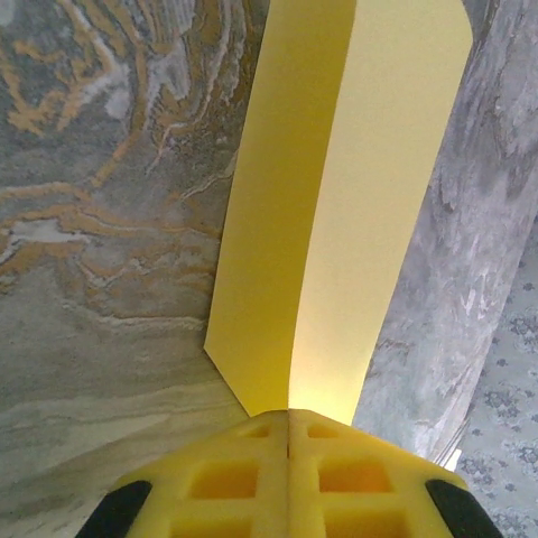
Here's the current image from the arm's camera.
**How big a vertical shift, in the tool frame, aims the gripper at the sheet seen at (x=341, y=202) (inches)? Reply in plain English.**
Looks like 1.7 inches up.

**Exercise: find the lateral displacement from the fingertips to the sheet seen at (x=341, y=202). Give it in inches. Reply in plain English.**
0.5 inches right, roughly.

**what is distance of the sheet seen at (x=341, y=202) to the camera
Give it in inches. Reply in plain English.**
Depth: 3.8 inches.

